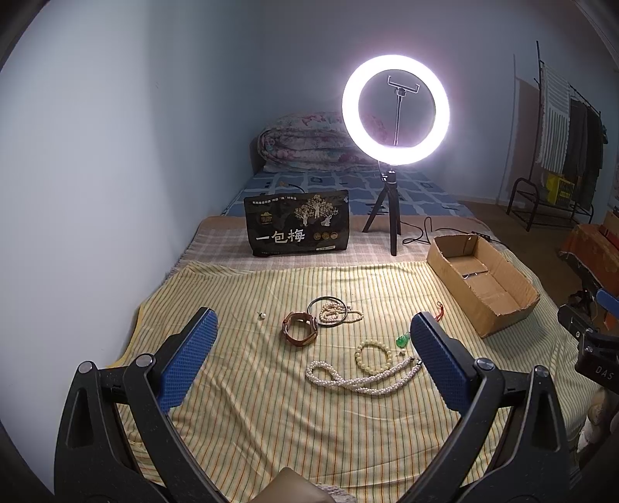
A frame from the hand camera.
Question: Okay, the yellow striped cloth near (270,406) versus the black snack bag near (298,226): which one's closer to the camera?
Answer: yellow striped cloth

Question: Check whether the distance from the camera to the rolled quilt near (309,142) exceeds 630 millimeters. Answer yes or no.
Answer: Yes.

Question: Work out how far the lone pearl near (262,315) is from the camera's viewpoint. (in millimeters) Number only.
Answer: 400

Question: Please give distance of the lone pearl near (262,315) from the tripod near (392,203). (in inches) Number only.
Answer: 15.6

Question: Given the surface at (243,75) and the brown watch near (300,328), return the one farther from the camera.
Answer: surface at (243,75)

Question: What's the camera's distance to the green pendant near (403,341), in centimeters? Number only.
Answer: 34.8

